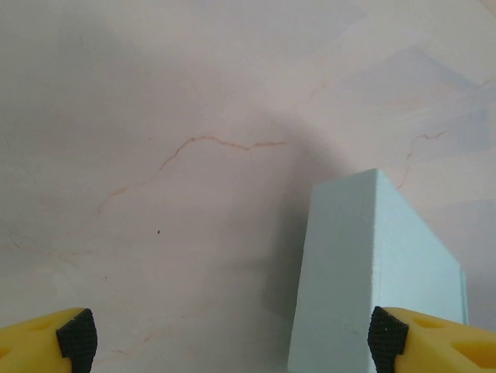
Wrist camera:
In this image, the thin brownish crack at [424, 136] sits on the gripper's right.
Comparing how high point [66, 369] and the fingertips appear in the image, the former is lower.
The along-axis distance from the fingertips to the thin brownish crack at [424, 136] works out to 25.0 centimetres.
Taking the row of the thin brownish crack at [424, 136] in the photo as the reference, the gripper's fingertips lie below it.
